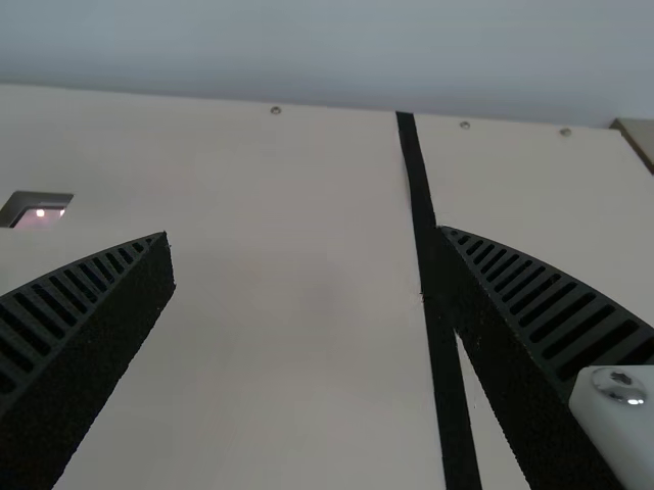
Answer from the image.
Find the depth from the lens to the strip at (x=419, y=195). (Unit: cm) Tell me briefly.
The strip at (x=419, y=195) is at a depth of 44.9 centimeters.
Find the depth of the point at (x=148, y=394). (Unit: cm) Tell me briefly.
The point at (x=148, y=394) is at a depth of 29.7 centimeters.
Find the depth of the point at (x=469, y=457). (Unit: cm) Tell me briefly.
The point at (x=469, y=457) is at a depth of 28.2 centimeters.
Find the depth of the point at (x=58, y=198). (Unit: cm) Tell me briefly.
The point at (x=58, y=198) is at a depth of 41.4 centimeters.
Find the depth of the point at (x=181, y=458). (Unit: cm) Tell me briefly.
The point at (x=181, y=458) is at a depth of 27.1 centimeters.
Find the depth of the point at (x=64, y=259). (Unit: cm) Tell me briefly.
The point at (x=64, y=259) is at a depth of 36.7 centimeters.
